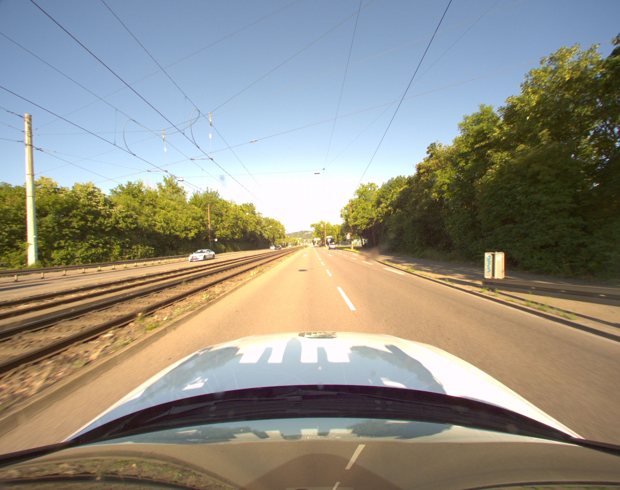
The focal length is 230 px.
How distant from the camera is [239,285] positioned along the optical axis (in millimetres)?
8330

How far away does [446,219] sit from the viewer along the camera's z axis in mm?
18949

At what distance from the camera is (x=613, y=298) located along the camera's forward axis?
4.01 metres

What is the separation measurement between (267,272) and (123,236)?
24468 millimetres

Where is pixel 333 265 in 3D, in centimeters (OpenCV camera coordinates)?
(137, 150, 1639)

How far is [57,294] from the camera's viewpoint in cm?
739

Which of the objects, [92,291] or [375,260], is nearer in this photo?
[92,291]

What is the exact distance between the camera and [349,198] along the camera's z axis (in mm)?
63059

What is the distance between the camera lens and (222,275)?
11355mm

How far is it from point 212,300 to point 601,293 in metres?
8.07

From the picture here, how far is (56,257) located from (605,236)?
32.8 metres

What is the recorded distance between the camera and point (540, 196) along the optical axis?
8589mm

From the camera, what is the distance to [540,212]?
8.68 m

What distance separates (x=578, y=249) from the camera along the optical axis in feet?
27.3

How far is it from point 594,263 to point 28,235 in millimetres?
33607

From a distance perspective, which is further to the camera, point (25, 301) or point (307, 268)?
point (307, 268)

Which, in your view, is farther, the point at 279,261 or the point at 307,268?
the point at 279,261

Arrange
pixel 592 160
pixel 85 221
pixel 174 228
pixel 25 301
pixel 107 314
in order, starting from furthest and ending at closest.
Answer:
pixel 174 228
pixel 85 221
pixel 592 160
pixel 25 301
pixel 107 314

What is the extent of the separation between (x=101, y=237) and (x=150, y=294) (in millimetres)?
23901

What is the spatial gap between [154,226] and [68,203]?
16.4 meters

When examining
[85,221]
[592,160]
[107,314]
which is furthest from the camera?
[85,221]

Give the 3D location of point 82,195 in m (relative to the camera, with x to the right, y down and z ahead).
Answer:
(-24.01, -4.92, 24.02)

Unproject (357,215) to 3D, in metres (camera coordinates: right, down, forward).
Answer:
(8.96, -5.85, 48.84)
